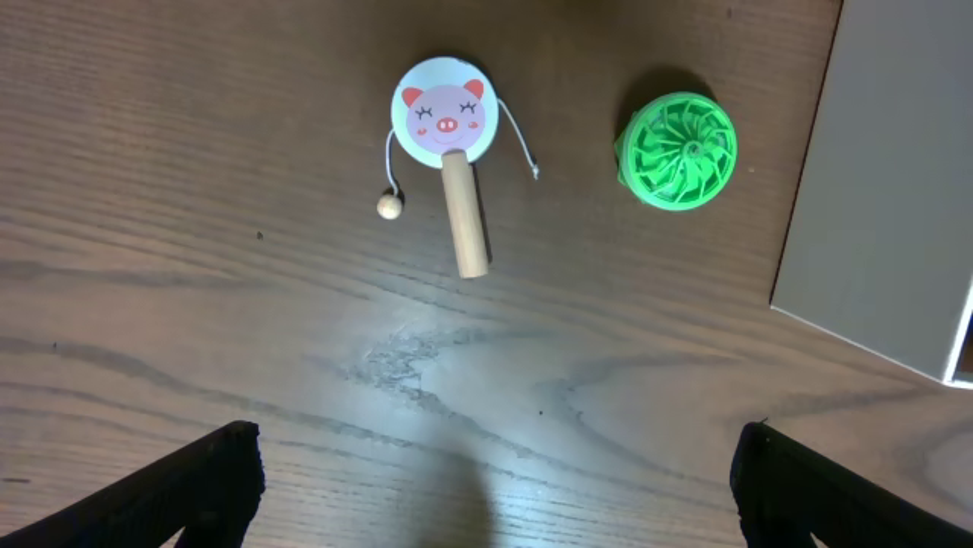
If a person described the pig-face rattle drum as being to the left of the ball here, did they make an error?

No.

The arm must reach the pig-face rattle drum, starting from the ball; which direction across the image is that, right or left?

Left.

